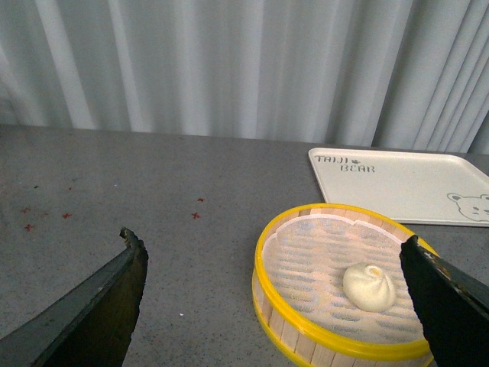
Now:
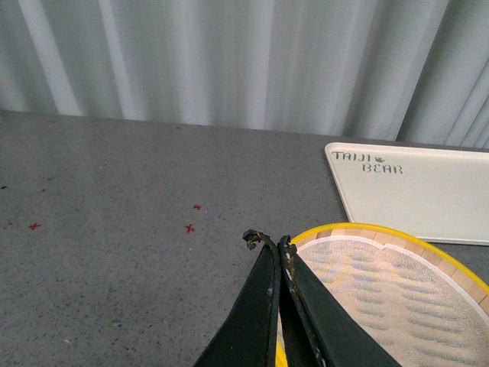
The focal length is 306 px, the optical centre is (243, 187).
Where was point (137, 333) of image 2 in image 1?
[158, 289]
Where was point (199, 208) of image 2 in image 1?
[203, 200]
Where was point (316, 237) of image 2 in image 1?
[298, 215]
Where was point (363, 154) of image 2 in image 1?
[341, 157]
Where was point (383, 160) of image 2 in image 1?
[358, 162]
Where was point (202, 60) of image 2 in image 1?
[201, 79]
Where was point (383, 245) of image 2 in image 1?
[353, 221]
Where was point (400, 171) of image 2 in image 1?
[373, 170]
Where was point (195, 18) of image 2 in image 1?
[196, 45]
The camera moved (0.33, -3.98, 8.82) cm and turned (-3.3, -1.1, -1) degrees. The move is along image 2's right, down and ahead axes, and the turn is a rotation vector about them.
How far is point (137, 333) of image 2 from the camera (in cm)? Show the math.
Match in image 1: (158, 289)
Lens distortion: small
With the camera's turn undone = (158, 289) rotated by (3.3, 1.1, 1) degrees = (164, 268)
Disparity in y = 268 - 333 = -65 px
Pixels from centre = 268 - 187 = 81 px
Depth = (focal length * move down - pixels from centre * move ahead) / disparity = (306 * (-3.98) - 81 * 8.82) / (-65) = (-1217.88 - 714.42) / (-65) = -1932.3 / (-65) = 29.7 cm
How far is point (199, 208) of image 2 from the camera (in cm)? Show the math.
Match in image 1: (203, 200)
Lens distortion: small
With the camera's turn undone = (203, 200) rotated by (3.3, 1.1, 1) degrees = (209, 182)
Disparity in y = 182 - 208 = -26 px
Pixels from centre = 182 - 187 = -5 px
Depth = (focal length * move down - pixels from centre * move ahead) / disparity = (306 * (-3.98) - (-5) * 8.82) / (-26) = (-1217.88 - (-44.1)) / (-26) = -1173.78 / (-26) = 45.1 cm
